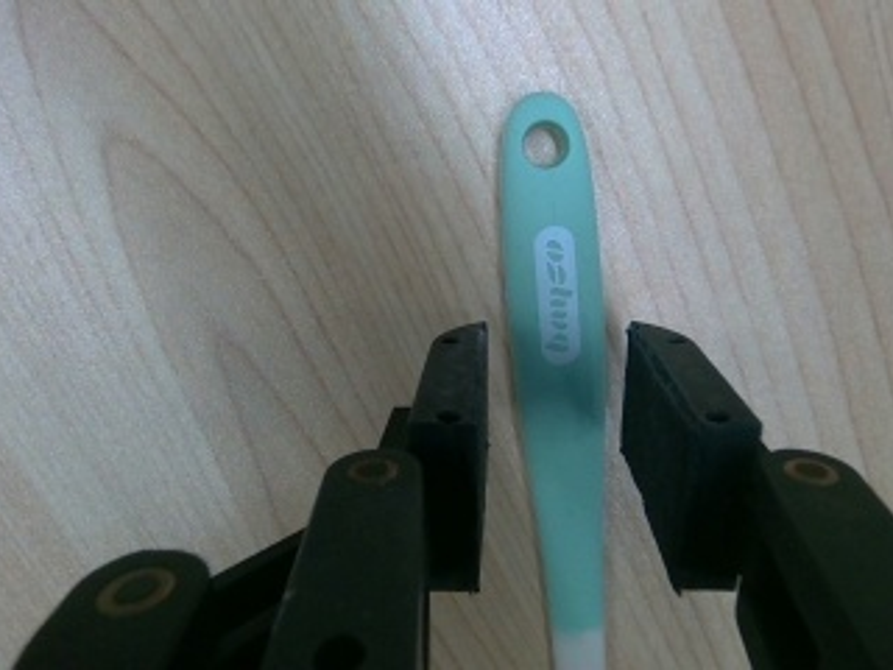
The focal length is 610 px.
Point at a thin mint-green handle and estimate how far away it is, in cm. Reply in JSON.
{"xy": [545, 194], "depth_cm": 10.7}
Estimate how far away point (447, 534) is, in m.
0.074
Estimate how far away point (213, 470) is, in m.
0.118
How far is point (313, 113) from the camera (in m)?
0.106
